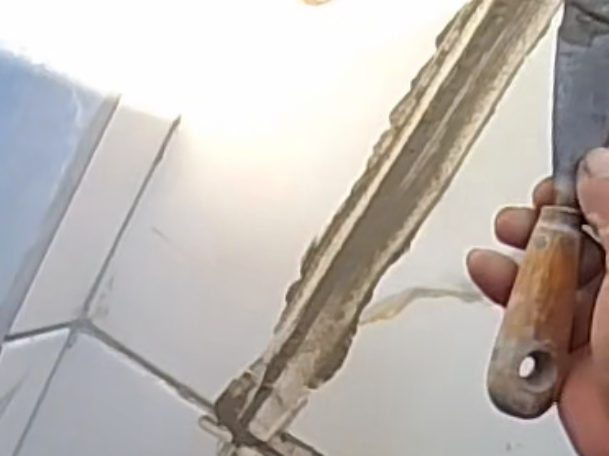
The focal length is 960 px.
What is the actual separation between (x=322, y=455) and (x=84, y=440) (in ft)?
0.468

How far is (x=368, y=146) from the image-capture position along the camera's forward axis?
21.28 inches

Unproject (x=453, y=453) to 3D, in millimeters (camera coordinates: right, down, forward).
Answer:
(84, 126, 536)

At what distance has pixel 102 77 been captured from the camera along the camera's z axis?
54.0 cm

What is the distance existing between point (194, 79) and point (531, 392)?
0.909 feet

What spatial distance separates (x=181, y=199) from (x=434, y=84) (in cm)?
15.8

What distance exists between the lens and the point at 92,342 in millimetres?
561

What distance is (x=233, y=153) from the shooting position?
1.804ft

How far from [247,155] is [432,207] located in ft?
0.359

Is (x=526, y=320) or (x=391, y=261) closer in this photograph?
(x=526, y=320)

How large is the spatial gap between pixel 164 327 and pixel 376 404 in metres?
0.131

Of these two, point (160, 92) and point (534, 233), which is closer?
point (534, 233)

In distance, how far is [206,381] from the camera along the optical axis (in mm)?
554

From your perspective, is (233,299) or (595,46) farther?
(233,299)

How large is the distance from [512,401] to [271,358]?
206 millimetres

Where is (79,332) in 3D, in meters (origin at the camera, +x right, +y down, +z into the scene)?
(-0.132, 0.061, 0.561)

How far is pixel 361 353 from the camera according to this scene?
542 mm

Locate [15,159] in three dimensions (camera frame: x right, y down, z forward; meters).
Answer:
(-0.117, -0.028, 0.387)

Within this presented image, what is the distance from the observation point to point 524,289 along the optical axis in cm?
36.9

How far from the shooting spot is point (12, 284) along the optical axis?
0.448m

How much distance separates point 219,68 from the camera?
547mm
